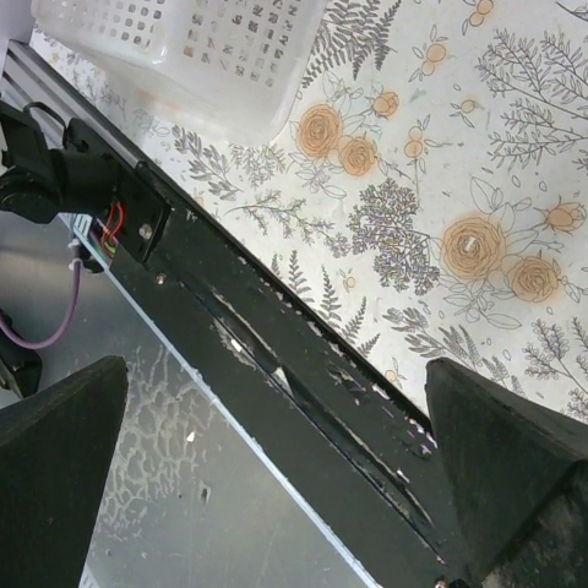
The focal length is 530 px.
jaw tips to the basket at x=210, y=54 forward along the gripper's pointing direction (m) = 0.287
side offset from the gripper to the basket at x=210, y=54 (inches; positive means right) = -1.9
